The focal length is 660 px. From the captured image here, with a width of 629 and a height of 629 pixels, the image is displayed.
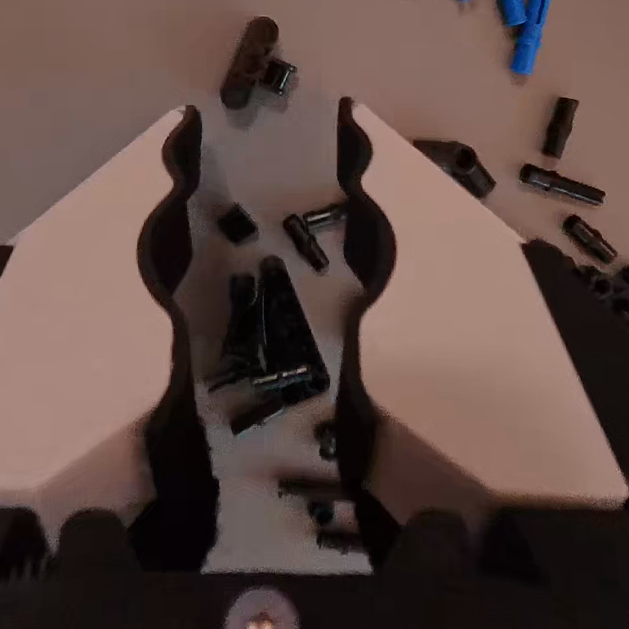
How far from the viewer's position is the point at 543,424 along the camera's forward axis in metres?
0.075

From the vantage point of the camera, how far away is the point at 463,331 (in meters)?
0.083

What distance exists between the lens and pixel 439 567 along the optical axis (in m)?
0.063

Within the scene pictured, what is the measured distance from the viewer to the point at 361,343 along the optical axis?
0.267 ft

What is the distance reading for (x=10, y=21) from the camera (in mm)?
143

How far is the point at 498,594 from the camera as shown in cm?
5.9

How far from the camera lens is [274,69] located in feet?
0.495

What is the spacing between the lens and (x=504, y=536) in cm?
7.1

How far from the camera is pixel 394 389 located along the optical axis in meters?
0.077
